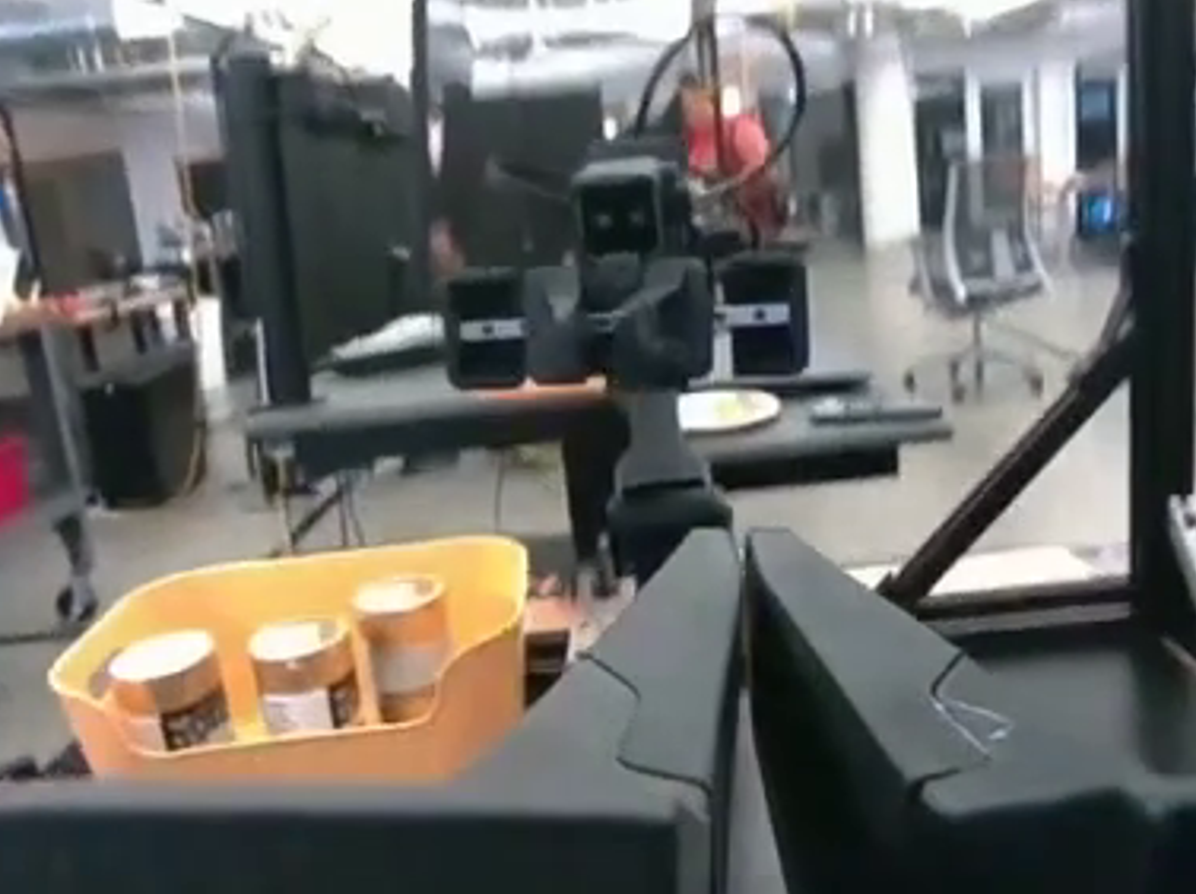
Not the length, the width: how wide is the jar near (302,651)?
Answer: Maybe 5.5 cm.
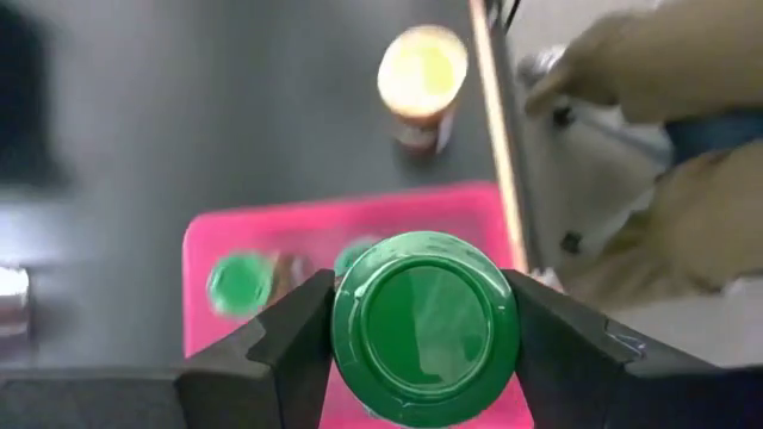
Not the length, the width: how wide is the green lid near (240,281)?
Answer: Maybe 4.4 cm.
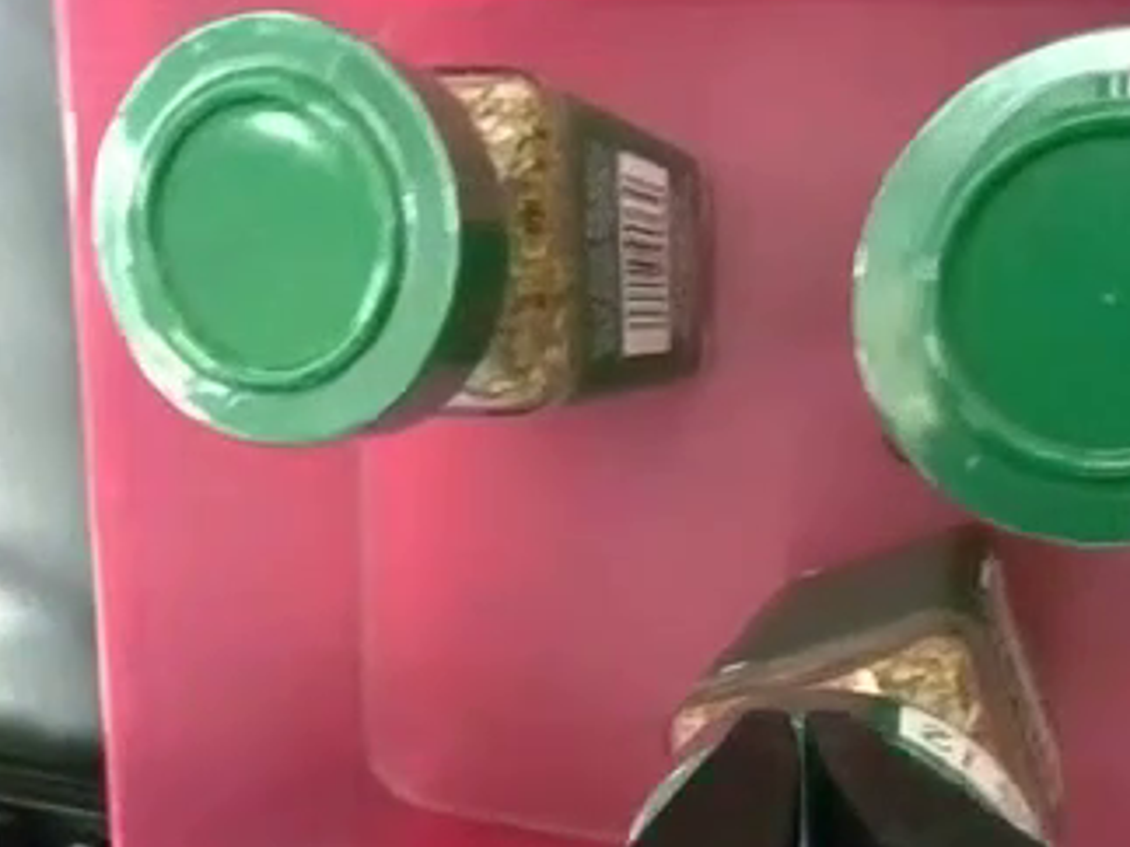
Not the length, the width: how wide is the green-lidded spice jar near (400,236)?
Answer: Maybe 3.7 cm.
